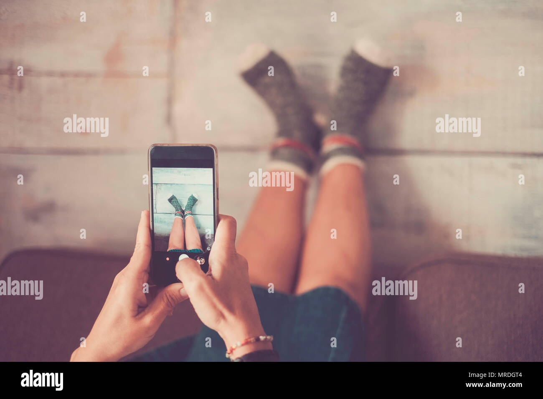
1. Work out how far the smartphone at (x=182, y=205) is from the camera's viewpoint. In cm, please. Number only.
37.2
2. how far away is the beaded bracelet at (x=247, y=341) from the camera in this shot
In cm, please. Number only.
37.4
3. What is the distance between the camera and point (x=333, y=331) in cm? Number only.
55.8
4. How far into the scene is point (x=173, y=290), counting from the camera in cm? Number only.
38.0
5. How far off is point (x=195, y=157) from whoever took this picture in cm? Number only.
38.6
